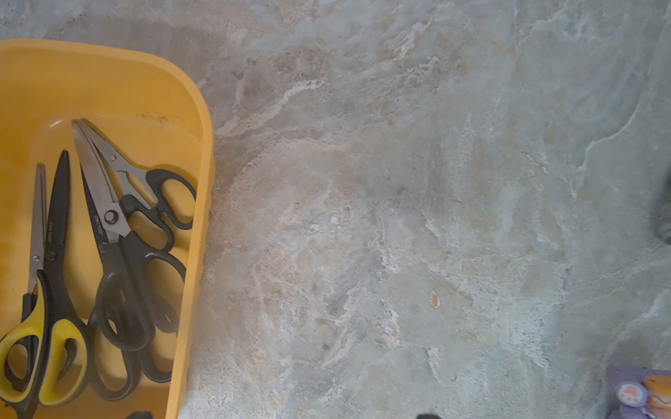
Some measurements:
> How far is pixel (61, 299) from me, looking through this camera? (in cm)
20.8 centimetres
> Estimate the distance between the camera and pixel (300, 58). (in cm)
27.2 centimetres
> From the camera, how far is pixel (109, 158)? (in cm)
23.1 centimetres
> How much extra depth does pixel (561, 204) have over pixel (355, 339)? (in cm)
4.1 centimetres
> Give me the direct distance from pixel (109, 158) to pixel (300, 58). (in cm)
16.7 centimetres
